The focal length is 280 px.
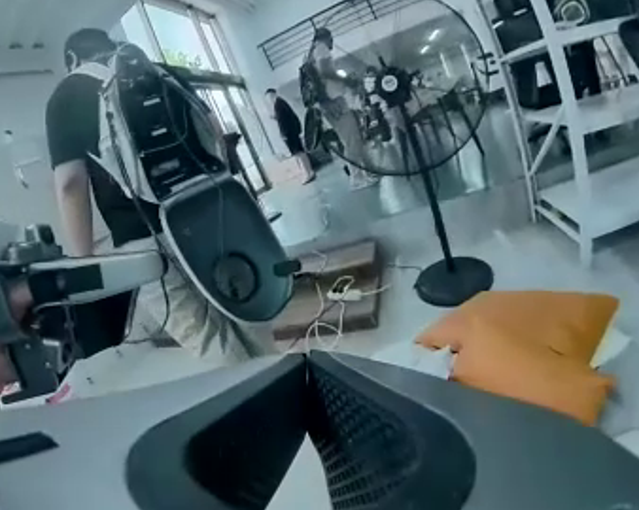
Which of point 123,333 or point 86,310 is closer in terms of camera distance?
point 86,310

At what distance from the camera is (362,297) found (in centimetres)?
151.8

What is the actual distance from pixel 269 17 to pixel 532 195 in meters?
7.214

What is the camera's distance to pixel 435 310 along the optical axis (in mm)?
1343

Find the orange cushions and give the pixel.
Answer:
(537,340)

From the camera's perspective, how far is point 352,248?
188.0cm

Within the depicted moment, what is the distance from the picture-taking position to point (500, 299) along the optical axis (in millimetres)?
893

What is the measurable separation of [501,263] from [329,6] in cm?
692.9

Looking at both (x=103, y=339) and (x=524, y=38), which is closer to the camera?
(x=103, y=339)

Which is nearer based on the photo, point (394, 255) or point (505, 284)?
point (505, 284)

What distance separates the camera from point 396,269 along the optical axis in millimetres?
1819

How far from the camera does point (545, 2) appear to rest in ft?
2.088

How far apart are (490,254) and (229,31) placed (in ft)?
22.985

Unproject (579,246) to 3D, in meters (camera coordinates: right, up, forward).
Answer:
(1.335, -0.001, 1.189)

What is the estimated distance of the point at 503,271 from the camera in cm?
135.3

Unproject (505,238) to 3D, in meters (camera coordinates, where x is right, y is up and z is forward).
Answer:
(1.122, 0.070, 1.561)

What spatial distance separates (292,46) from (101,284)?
25.430ft

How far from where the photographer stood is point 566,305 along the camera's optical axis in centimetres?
69.7
